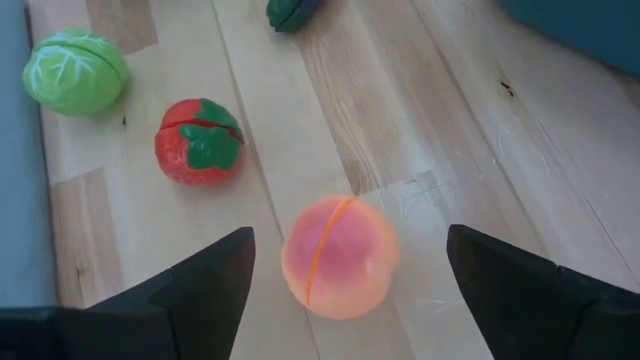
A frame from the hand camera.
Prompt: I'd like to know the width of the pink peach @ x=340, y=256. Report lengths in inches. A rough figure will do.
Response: 2 in

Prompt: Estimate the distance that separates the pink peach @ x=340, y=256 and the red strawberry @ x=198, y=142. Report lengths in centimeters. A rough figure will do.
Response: 9 cm

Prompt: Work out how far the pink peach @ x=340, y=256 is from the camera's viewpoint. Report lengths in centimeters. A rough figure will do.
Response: 13 cm

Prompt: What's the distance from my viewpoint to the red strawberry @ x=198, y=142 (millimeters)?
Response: 154 mm

